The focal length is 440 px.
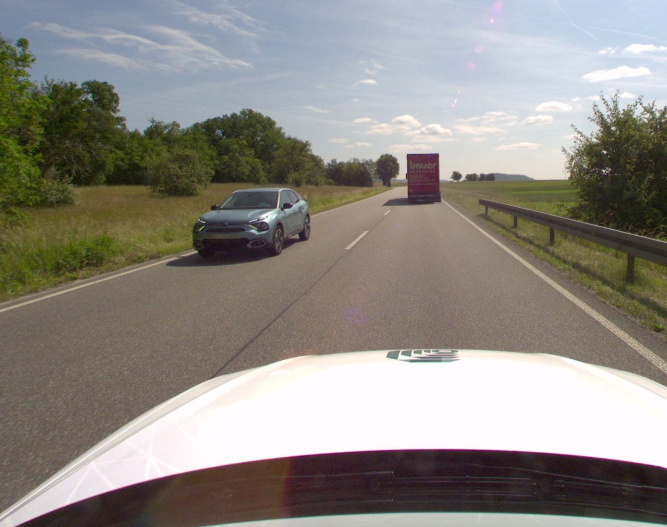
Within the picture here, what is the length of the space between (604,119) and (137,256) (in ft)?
53.2

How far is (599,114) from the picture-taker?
12625 millimetres

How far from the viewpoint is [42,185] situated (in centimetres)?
1356

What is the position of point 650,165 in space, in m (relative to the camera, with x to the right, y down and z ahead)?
(10.91, -3.17, 13.10)

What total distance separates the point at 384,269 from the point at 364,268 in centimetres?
44

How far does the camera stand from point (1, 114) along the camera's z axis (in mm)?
10666

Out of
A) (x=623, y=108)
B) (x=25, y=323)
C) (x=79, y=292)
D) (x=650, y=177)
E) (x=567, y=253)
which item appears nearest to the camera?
(x=25, y=323)

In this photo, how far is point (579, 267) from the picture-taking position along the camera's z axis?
23.2 feet

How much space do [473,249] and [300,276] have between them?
4302 millimetres

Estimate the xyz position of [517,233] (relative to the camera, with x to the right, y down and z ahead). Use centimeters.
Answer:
(541, -80, 1221)

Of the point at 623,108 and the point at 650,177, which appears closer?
the point at 650,177

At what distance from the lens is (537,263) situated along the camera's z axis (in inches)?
310

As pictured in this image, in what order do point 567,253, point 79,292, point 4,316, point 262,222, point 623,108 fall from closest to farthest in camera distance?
point 4,316
point 79,292
point 567,253
point 262,222
point 623,108

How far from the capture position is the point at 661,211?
1259 cm

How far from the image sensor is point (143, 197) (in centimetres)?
4562

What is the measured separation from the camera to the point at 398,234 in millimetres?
13689

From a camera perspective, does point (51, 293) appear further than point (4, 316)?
Yes

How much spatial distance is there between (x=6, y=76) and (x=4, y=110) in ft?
6.50

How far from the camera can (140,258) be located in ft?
34.6

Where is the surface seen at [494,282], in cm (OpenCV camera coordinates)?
(256, 32, 676)

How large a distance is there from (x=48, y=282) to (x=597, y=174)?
15.4 m

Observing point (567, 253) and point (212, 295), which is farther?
point (567, 253)

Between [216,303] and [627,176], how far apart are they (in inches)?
524
